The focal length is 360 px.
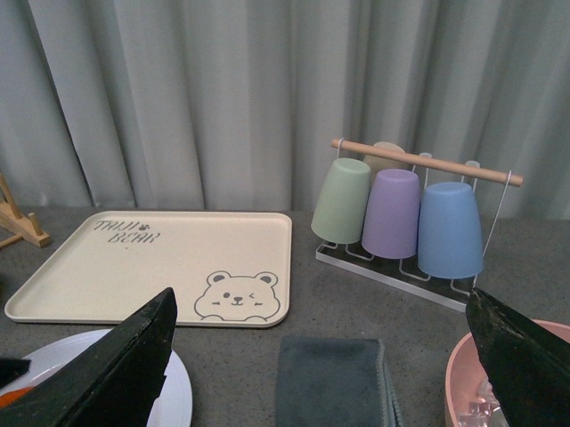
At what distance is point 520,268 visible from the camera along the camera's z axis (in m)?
0.561

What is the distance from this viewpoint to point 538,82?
1.902ft

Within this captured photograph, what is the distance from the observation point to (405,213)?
461mm

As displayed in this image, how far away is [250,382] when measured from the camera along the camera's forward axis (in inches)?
15.33

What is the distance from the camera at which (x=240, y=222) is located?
68.3 centimetres

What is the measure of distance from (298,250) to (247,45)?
339 millimetres

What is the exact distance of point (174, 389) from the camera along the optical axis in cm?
35.2

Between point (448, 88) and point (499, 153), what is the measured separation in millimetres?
171

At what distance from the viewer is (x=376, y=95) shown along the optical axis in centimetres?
63.5

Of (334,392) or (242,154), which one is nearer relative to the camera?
(334,392)

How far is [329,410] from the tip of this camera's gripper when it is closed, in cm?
30.5

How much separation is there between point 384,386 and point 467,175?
281 mm

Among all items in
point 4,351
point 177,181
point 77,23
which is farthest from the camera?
point 177,181

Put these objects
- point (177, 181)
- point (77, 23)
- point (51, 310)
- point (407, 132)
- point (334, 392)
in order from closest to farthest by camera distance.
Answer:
1. point (334, 392)
2. point (51, 310)
3. point (77, 23)
4. point (407, 132)
5. point (177, 181)

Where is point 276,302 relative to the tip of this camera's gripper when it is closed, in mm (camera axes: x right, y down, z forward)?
(-21, 95, 394)

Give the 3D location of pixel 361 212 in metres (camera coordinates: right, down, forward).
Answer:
(0.106, -0.008, 0.500)

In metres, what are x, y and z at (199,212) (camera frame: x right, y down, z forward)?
(-0.168, -0.011, 0.696)

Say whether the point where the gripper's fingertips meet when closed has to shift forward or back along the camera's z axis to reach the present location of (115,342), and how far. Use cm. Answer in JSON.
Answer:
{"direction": "back", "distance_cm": 2.5}

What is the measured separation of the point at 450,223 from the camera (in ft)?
1.397

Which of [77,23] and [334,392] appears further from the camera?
[77,23]

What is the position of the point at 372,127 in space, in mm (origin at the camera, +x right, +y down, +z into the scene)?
(163, -169, 663)

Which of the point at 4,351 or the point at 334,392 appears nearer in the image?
the point at 334,392

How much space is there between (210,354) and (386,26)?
561 millimetres

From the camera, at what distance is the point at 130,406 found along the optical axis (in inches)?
3.03

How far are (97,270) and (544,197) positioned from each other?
82.7cm

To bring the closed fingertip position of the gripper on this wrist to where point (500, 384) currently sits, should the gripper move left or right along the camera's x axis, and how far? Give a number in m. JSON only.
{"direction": "right", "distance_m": 0.045}

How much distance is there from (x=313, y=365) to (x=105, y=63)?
578mm
